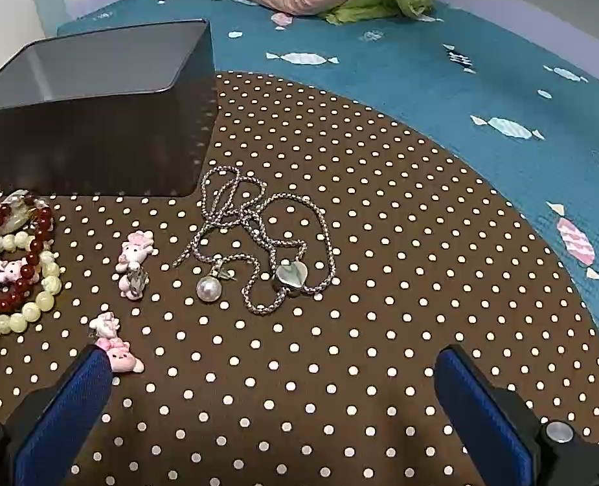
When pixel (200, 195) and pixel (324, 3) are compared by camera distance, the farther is pixel (324, 3).
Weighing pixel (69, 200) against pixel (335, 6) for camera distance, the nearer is pixel (69, 200).
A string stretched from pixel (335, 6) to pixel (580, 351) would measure one thousand one hundred forty-three millimetres.
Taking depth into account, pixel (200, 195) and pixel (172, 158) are thirty millimetres apart.
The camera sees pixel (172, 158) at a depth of one hundred ninety-six millimetres.
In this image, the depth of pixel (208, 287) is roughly one hundred seventy-two millimetres.
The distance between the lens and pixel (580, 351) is one hundred sixty-two millimetres.
